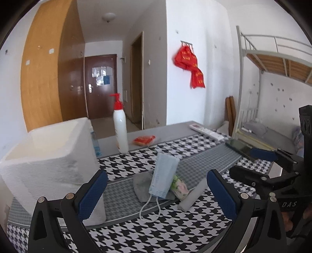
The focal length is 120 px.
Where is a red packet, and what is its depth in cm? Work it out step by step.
Location: (144, 140)
Endpoints: (132, 142), (154, 139)
Span in pixels = √((154 - 132)² + (142 - 139)²) = 22 px
Real span ≈ 8.3 cm
Distance = focal length × real span / span in pixels = 120 × 8.3 / 22 = 45.3 cm
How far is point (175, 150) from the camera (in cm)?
41.0
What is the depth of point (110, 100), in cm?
344.5
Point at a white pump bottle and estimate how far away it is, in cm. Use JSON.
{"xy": [121, 132], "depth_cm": 36.1}
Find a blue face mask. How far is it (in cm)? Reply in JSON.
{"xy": [163, 176], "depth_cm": 22.6}
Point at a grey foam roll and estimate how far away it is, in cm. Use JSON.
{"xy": [193, 194], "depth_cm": 22.2}
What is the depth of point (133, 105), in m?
2.77
